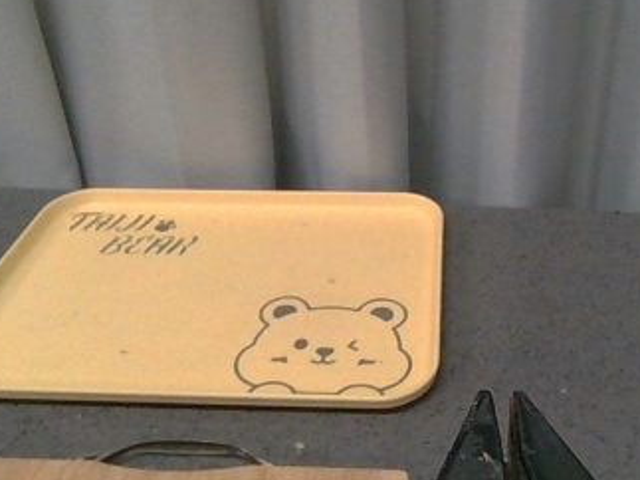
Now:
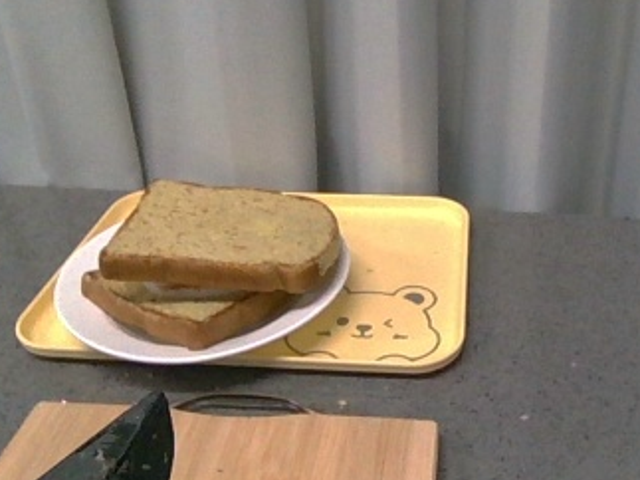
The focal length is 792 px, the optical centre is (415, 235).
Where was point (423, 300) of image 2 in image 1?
[392, 316]
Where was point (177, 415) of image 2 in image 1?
[105, 471]
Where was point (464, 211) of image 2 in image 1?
[437, 208]
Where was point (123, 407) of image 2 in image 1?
[43, 462]
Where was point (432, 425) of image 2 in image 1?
[402, 476]
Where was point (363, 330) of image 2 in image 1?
[324, 354]
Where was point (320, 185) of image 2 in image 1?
[277, 179]
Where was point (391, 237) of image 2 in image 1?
[357, 240]
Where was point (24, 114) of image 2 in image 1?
out of view
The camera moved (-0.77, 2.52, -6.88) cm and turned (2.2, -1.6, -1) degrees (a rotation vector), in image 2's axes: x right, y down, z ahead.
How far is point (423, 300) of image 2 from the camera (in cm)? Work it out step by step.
Match in image 1: (392, 316)
Lens distortion: small
With the camera's turn undone = (392, 316) rotated by (-2.2, 1.6, 1) degrees = (412, 347)
Parallax in y = 347 − 300 = 47 px
Pixels from centre = 347 − 235 = 112 px
Depth = (focal length × move down − pixels from centre × move ahead) / parallax = (792 × 2.52 − 112 × (-6.88)) / 47 = (1995.84 − (-770.56)) / 47 = 2766.4 / 47 = 58.9 cm
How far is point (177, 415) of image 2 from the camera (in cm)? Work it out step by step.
Match in image 1: (105, 471)
Lens distortion: small
With the camera's turn undone = (105, 471) rotated by (-2.2, 1.6, 1) degrees = (122, 497)
Parallax in y = 497 − 415 = 82 px
Pixels from centre = 497 − 235 = 262 px
Depth = (focal length × move down − pixels from centre × move ahead) / parallax = (792 × 2.52 − 262 × (-6.88)) / 82 = (1995.84 − (-1802.56)) / 82 = 3798.4 / 82 = 46.3 cm
